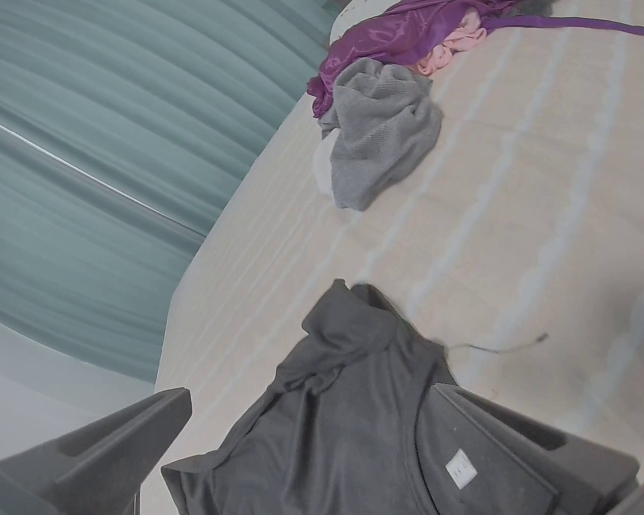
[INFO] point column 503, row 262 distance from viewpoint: 18 cm
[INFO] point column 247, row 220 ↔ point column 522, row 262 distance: 72 cm
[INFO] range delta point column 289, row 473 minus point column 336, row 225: -17 cm
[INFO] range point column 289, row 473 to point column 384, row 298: 20 cm
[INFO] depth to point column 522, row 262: 17 cm
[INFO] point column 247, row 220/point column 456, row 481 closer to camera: point column 456, row 481
